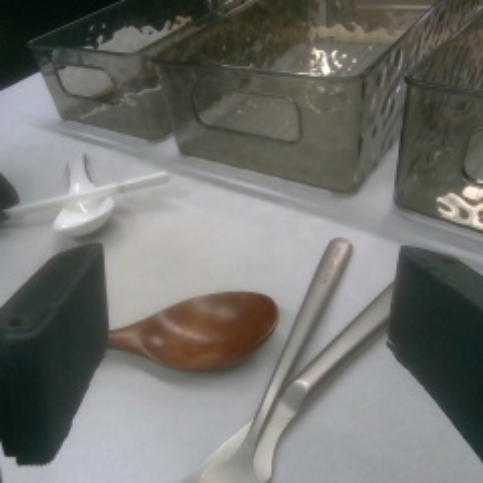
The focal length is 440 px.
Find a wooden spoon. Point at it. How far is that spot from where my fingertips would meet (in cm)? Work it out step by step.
Where the fingertips would meet: at (243, 267), depth ≈ 11.2 cm
Wooden spoon: at (198, 337), depth ≈ 19.6 cm
Forward = object depth - fingertip depth = 19.6 - 11.2 = 8.4 cm
Right of the fingertips ≈ -1.4 cm
Down from the fingertips ≈ 3.6 cm
Total distance = √(forward² + right² + down²) = √(8.4² + (-1.4)² + 3.6²) = 9.2 cm
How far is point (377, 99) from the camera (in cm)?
25.1
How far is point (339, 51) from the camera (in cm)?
45.1
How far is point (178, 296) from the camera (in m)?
0.24
